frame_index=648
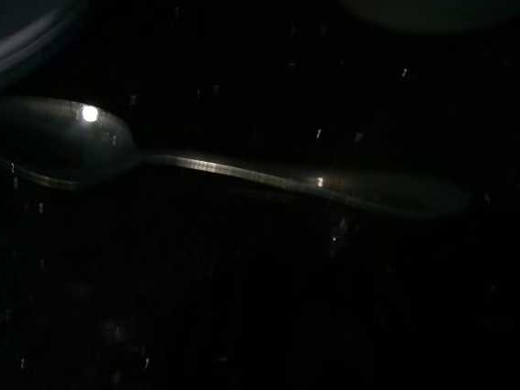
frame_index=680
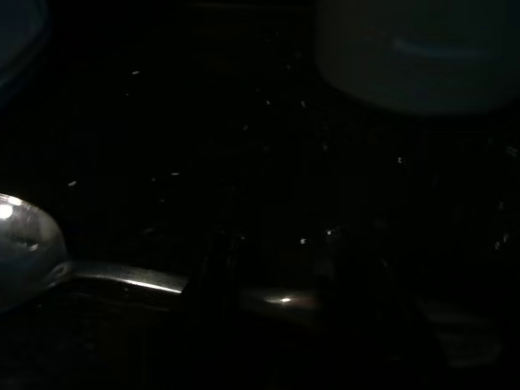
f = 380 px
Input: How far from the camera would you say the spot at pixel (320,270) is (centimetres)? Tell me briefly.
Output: Approximately 10.9 cm.
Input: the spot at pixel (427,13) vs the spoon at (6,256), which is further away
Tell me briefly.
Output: That's the spot at pixel (427,13).
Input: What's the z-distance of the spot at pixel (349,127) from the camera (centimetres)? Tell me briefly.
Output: It's about 15.8 cm away.
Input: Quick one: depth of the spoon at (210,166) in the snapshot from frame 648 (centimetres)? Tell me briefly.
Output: 14.4 cm.
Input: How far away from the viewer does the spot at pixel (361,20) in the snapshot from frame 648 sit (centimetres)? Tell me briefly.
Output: It's roughly 20.3 cm from the lens.
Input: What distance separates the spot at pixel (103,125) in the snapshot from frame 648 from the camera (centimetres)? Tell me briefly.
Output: That's 13.9 cm.
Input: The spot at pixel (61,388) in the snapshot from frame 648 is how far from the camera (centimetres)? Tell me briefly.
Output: I'd say 8.9 cm.
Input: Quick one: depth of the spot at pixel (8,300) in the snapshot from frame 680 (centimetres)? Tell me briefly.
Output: 10.4 cm from the camera.
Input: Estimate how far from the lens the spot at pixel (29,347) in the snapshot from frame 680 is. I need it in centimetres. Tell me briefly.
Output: It's roughly 9.7 cm from the lens.
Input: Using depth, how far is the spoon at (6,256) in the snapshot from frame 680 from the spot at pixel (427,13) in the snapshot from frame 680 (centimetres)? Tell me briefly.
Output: That's roughly 17.1 cm.
